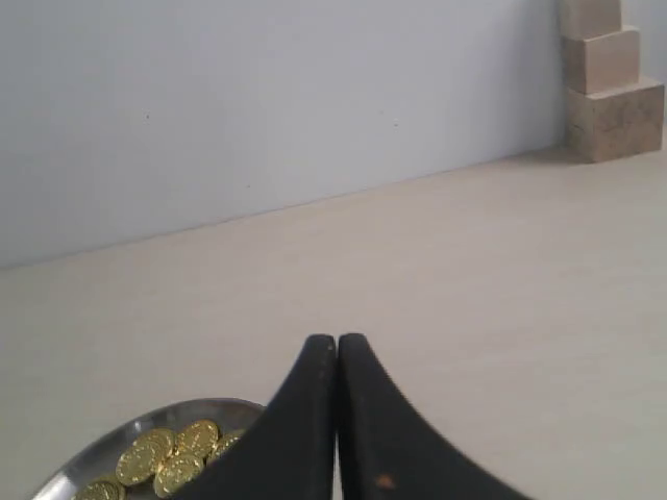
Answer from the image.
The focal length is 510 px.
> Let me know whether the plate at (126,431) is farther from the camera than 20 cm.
yes
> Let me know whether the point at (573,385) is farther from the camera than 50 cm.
no
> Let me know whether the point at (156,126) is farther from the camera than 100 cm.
no
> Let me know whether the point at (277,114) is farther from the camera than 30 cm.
yes
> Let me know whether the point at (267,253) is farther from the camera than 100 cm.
no
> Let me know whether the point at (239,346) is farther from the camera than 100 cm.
no
